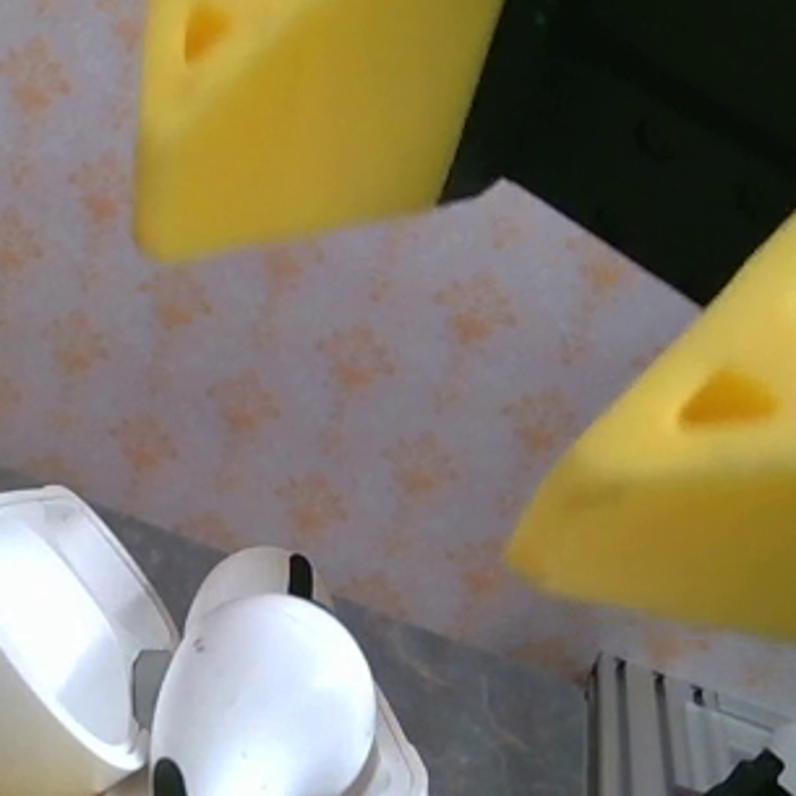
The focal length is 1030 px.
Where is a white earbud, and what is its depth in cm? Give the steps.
Pixel: (264, 726)
Edge pixels: (164, 687), (370, 754)
Apparent size = √((370 - 164)² + (754 - 687)²) = 217 px
True size ≈ 1.4 cm
Depth = focal length × true size / apparent size = 1030 × 1.4 / 217 = 6.6 cm
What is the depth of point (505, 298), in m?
0.701
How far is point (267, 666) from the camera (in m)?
0.064
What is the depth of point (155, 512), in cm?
83.9
